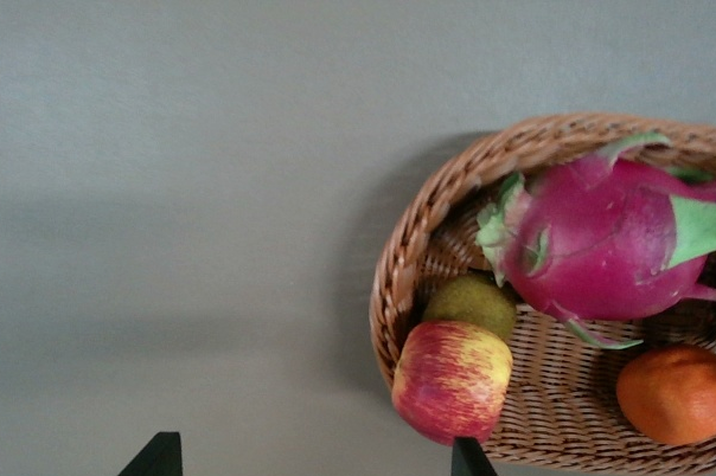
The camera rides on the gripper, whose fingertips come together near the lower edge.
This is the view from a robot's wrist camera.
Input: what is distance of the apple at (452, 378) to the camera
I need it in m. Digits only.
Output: 0.245
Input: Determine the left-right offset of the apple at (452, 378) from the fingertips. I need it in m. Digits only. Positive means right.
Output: 0.067
